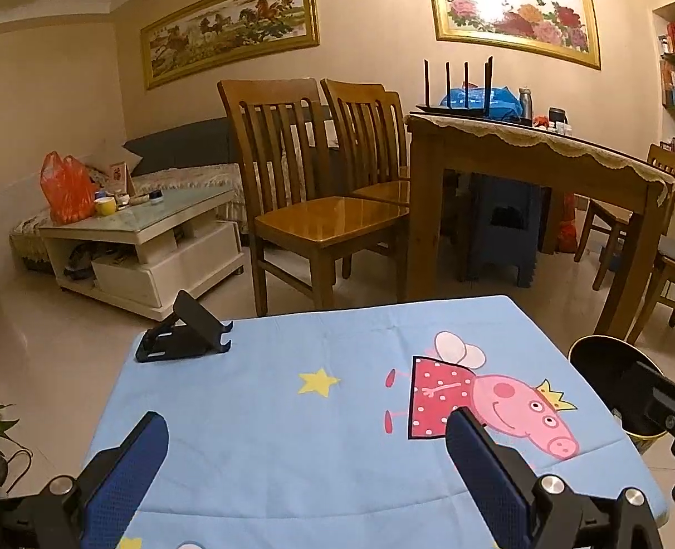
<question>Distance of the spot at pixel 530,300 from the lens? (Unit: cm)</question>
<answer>Maybe 145.7 centimetres.</answer>
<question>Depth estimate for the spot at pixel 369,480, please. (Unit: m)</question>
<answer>0.269 metres.</answer>
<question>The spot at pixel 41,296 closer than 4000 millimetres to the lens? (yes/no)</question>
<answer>yes</answer>
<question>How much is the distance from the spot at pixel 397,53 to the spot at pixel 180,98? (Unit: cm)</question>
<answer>Best guess: 197.9 centimetres.</answer>
